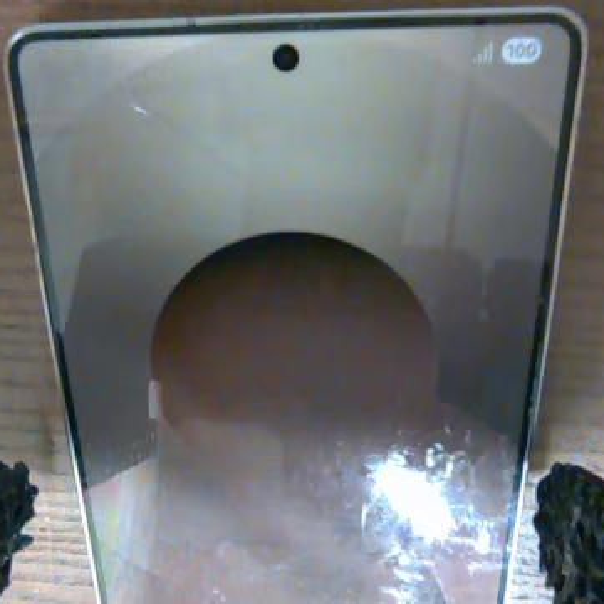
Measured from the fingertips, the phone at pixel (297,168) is 6 centimeters away.
